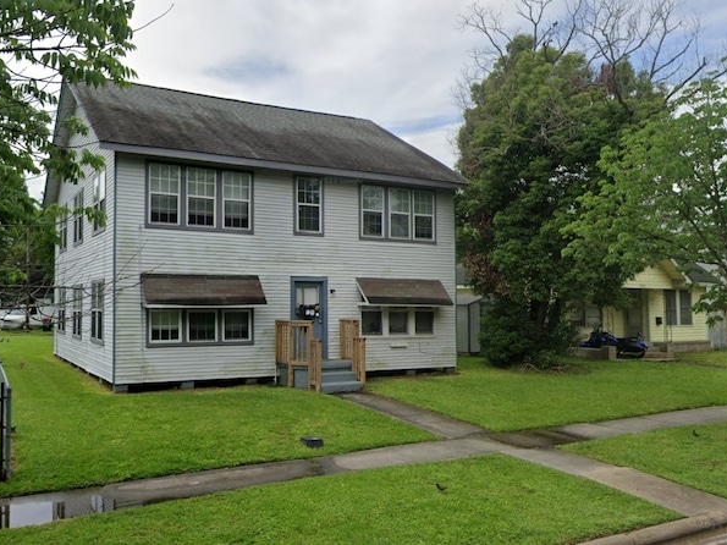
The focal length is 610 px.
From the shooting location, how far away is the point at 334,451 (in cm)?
894

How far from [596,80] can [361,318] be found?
50.9ft

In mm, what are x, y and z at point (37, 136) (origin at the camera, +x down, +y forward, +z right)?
(-1255, 5594, -3007)

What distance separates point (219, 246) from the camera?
15.0 m

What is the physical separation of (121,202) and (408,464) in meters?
9.29

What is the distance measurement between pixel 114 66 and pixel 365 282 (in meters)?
11.9

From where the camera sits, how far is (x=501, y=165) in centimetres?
1961

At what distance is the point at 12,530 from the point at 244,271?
9.94 m

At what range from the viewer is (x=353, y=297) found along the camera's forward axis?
664 inches

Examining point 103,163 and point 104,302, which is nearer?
point 103,163

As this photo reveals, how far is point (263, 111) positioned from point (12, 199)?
14.6 meters

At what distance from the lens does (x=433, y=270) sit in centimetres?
1823

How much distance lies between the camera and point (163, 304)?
13.6 meters

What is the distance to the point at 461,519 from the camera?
240 inches

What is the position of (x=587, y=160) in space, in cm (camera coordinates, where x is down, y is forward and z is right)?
(-338, 1865, 676)

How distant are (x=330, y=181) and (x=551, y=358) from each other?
8.76m

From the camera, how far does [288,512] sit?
6183 millimetres

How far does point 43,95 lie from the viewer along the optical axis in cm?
551

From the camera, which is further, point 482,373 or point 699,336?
point 699,336

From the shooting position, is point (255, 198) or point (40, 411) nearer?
point (40, 411)

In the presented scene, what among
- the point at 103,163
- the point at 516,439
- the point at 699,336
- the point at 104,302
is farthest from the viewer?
the point at 699,336

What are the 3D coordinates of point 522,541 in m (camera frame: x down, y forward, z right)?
(2.46, 5.62, 1.45)

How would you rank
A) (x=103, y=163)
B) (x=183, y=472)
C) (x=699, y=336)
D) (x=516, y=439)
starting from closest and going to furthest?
(x=103, y=163), (x=183, y=472), (x=516, y=439), (x=699, y=336)
